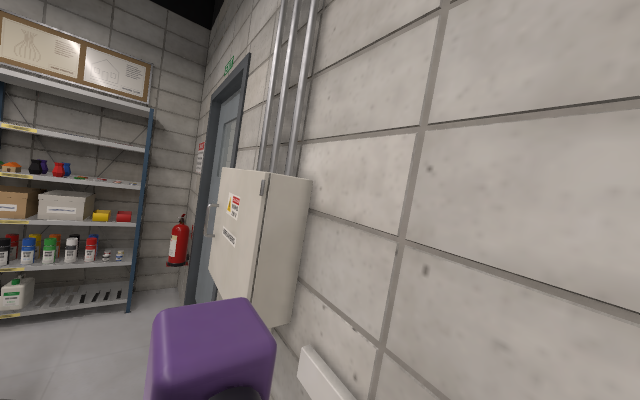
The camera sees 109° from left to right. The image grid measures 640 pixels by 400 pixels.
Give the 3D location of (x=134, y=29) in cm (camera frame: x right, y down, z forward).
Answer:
(-178.4, -164.0, 220.3)

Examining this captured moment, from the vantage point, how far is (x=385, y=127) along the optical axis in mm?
458

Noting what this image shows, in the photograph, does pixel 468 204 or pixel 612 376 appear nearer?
pixel 612 376

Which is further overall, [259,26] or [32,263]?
[32,263]

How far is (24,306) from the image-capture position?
179.7 centimetres

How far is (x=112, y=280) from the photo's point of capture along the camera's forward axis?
2372mm

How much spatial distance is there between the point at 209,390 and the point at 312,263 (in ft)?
1.731

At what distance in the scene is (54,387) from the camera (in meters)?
1.386

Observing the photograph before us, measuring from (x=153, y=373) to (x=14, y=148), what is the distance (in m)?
3.084

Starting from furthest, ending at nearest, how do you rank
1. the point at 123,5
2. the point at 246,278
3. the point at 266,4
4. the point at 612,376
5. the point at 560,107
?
the point at 123,5, the point at 266,4, the point at 246,278, the point at 560,107, the point at 612,376

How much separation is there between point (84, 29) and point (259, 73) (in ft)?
7.203

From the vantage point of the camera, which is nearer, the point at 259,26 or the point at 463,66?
the point at 463,66

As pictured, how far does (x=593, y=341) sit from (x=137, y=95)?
314.7 cm

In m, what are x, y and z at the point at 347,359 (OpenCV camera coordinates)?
(0.058, 0.334, 0.479)

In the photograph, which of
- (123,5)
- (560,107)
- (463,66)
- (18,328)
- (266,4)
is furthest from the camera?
(123,5)

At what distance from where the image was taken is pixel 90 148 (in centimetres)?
214.3

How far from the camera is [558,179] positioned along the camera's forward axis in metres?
0.256

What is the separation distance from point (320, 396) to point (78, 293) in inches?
108.71

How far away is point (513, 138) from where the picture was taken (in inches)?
11.48

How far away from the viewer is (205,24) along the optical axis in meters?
2.529

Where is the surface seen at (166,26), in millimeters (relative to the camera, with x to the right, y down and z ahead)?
(-1568, -1773, 2340)

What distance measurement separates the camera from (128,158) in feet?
7.580

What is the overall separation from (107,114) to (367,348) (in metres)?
2.947
